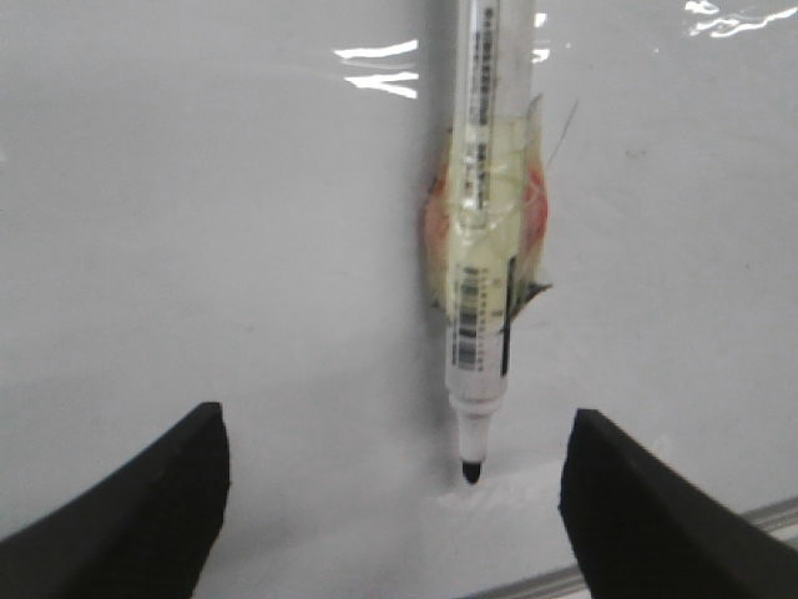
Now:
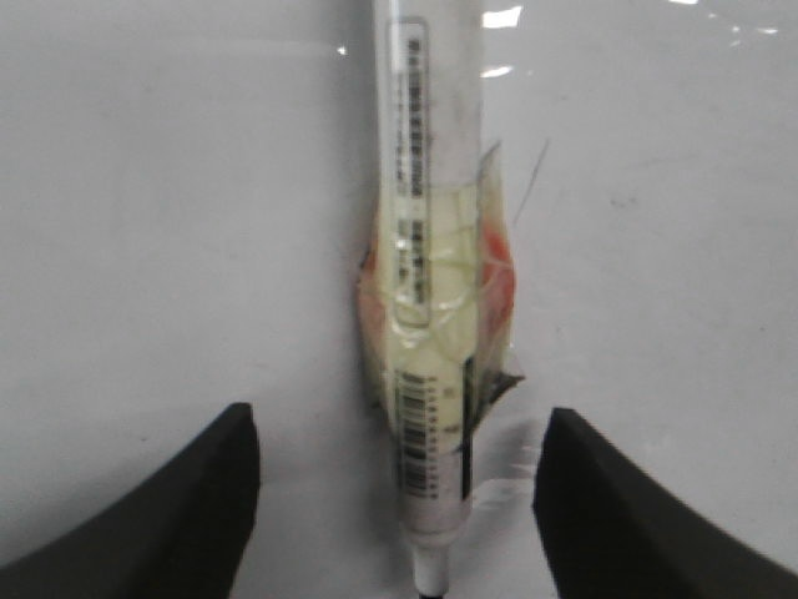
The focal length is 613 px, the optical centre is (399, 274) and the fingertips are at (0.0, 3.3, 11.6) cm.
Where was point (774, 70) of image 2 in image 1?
[759, 53]
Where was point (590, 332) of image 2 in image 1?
[605, 261]
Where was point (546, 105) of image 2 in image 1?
[578, 72]
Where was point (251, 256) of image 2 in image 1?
[341, 184]
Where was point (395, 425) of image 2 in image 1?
[453, 313]
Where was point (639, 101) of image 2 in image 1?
[649, 72]
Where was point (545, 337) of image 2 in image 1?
[568, 263]
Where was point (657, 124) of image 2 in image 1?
[664, 90]
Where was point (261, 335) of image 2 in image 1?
[344, 248]
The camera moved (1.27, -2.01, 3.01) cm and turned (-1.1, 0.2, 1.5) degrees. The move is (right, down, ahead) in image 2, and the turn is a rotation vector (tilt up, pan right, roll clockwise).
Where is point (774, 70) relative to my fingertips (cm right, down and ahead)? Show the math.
In image 1: (759, 53)
Lens distortion: small
Without the rotation = (759, 53) rotated by (1.1, -0.2, -1.5) degrees = (753, 31)
Shift in y = 31 - 70 = -39 px
Pixels from centre = 31 - 274 = -243 px
Depth = (focal length * move down - pixels from centre * move ahead) / shift = (613 * (-2.01) - (-243) * 3.01) / (-39) = (-1232.13 - (-731.43)) / (-39) = -500.7 / (-39) = 12.8 cm
Right of the camera = (x - centre x) * depth / focal length = (774 - 399) * 12.8 / 613 = 7.8 cm
Down from the camera = (y - centre y) * depth / focal length = (70 - 274) * 12.8 / 613 = -4.3 cm
From the fingertips = (right, down, depth) - fingertips = (7.8, -4.3, 12.8) - (0.0, 3.3, 11.6) = (7.8, -7.6, 1.2) cm
Between the fingers? no
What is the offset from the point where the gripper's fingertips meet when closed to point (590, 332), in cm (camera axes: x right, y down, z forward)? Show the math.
In image 1: (605, 261)
Lens distortion: small
Without the rotation = (605, 261) rotated by (1.1, -0.2, -1.5) degrees = (602, 244)
Shift in y = 244 - 332 = -88 px
Pixels from centre = 244 - 274 = -30 px
Depth = (focal length * move down - pixels from centre * move ahead) / shift = (613 * (-2.01) - (-30) * 3.01) / (-88) = (-1232.13 - (-90.3)) / (-88) = -1141.83 / (-88) = 13.0 cm
Right of the camera = (x - centre x) * depth / focal length = (590 - 399) * 13.0 / 613 = 4.1 cm
Down from the camera = (y - centre y) * depth / focal length = (332 - 274) * 13.0 / 613 = 1.2 cm
From the fingertips = (right, down, depth) - fingertips = (4.1, 1.2, 13.0) - (0.0, 3.3, 11.6) = (4.1, -2.1, 1.4) cm
Between the fingers? no
